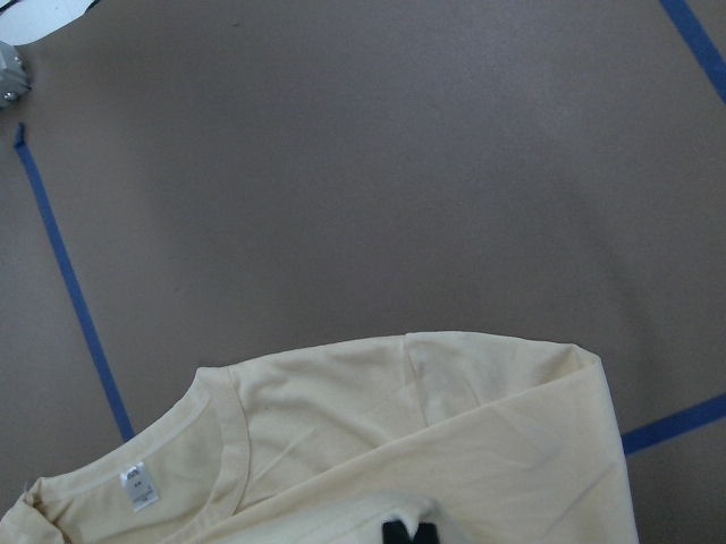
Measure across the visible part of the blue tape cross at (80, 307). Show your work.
Physical size ≈ 24.1 cm
Endpoints: (17, 130), (127, 439)
Size in the image = √((127 − 17)² + (439 − 130)²) = 328 px
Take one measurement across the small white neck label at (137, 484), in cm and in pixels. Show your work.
Physical size ≈ 2.6 cm
Endpoints: (129, 468), (148, 505)
Size in the image = √((148 − 129)² + (505 − 468)²) = 42 px
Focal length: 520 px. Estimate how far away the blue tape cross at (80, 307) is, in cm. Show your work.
Distance = focal length × physical size ÷ size in the image = 520 × 24.1 ÷ 328 = 38.2 cm
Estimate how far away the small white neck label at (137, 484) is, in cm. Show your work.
Distance = focal length × physical size ÷ size in the image = 520 × 2.6 ÷ 42 = 32.2 cm
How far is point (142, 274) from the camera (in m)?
0.348
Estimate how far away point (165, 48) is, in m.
0.355
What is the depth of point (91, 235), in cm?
36.2
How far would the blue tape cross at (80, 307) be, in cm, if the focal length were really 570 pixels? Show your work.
Distance = focal length × physical size ÷ size in the image = 570 × 24.1 ÷ 328 = 41.9 cm
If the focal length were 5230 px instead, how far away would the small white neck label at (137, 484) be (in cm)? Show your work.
Distance = focal length × physical size ÷ size in the image = 5230 × 2.6 ÷ 42 = 323.8 cm
